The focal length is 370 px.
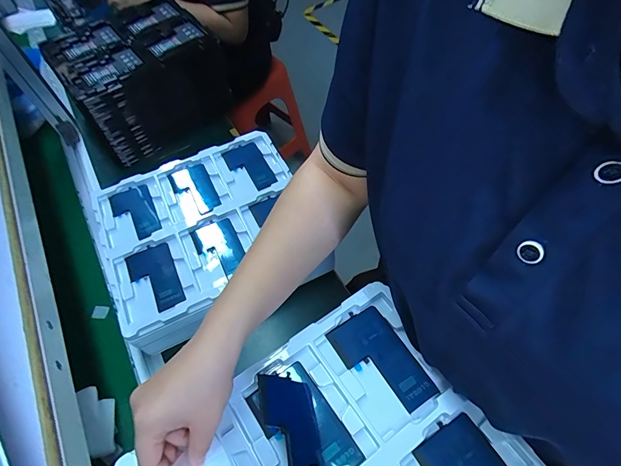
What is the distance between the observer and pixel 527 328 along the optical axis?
19.5 cm

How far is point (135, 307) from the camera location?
51.8cm

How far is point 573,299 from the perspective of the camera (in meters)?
0.176

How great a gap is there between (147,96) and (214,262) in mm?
345

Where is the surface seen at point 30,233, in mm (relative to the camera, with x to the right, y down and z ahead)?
(-445, 1, 587)

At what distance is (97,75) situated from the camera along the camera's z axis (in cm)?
66.3

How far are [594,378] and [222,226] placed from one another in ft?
1.649

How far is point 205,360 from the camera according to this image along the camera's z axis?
1.019ft

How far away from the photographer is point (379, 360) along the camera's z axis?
38.8 cm

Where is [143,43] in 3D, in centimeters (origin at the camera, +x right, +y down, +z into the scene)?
(-31.9, -36.3, 70.7)

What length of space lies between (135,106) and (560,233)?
0.703m

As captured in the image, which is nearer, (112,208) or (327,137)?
(327,137)

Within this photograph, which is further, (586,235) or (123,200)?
(123,200)

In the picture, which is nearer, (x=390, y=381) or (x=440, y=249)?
(x=440, y=249)

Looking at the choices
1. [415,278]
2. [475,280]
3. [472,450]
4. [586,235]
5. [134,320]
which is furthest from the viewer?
[134,320]

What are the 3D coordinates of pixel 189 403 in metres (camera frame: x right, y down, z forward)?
(-0.100, 0.141, 0.305)

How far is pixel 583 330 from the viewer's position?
0.174 meters

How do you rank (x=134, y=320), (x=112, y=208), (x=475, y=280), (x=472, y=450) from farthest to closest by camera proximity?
(x=112, y=208) > (x=134, y=320) > (x=472, y=450) > (x=475, y=280)

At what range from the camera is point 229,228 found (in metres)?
0.590

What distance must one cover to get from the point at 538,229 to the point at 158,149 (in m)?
0.748

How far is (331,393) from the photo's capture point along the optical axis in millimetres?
371

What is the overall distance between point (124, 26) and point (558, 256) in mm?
853

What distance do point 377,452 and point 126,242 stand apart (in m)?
0.458
